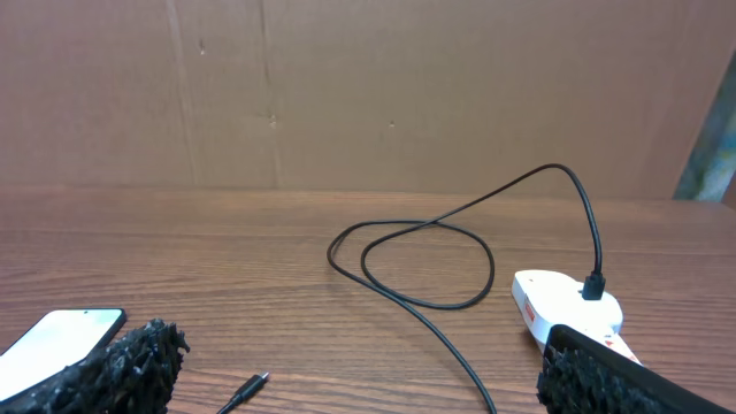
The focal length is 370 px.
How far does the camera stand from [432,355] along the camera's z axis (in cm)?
32.3

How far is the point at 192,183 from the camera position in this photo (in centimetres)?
65.9

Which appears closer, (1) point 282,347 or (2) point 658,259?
(1) point 282,347

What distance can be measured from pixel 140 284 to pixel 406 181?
1.346ft

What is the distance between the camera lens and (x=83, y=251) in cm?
46.9

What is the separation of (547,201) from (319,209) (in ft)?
1.212

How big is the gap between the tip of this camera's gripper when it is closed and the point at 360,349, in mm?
252

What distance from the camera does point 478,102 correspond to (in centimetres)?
57.4

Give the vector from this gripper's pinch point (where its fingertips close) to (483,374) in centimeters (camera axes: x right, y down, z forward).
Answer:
(9.8, 10.4, 21.0)

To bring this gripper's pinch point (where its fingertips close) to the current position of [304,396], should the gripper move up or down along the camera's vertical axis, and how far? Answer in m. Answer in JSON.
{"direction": "down", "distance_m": 0.113}

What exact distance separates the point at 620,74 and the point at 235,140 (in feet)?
1.981

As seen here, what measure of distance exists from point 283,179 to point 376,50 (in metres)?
0.262

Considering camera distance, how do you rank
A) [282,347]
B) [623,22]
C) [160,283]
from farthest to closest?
[623,22] > [160,283] > [282,347]

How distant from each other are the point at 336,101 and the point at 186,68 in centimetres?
23.8

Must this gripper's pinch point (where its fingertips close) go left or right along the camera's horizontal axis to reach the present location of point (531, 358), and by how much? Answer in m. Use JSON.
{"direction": "right", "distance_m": 0.145}

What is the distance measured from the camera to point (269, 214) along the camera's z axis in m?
0.563

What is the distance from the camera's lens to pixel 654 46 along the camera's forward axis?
526mm

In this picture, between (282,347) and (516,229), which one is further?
(516,229)

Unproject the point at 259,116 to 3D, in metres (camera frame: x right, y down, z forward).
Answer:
(-0.170, -0.144, 0.603)

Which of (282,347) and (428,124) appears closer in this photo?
(282,347)

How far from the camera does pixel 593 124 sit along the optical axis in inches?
22.71

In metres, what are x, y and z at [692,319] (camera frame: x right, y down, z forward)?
(0.324, 0.112, 0.365)

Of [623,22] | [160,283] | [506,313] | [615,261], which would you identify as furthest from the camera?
[623,22]

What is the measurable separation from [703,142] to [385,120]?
1.631 ft

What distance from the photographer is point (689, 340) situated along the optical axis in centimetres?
33.8

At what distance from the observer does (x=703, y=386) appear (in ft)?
0.971

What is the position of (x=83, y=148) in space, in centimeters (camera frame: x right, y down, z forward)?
(-49.0, -9.9, 64.3)
